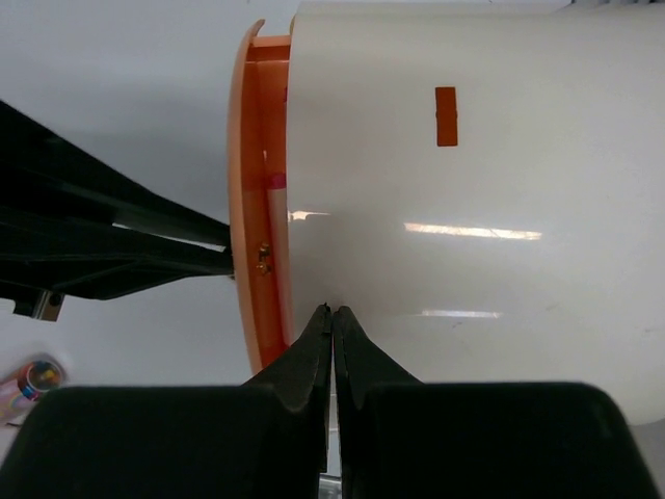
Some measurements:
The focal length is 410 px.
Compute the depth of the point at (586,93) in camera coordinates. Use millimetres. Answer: It's about 140 millimetres away.
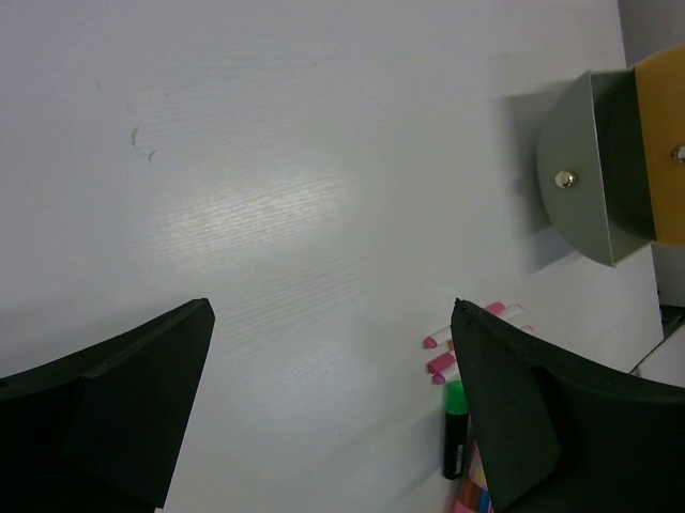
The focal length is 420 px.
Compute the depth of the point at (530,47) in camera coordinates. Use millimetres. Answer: It's about 533 millimetres away.
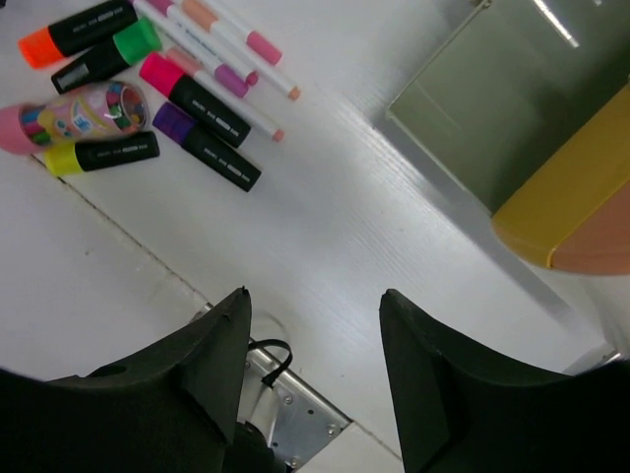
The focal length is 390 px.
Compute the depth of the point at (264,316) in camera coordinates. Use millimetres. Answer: It's about 400 millimetres away.
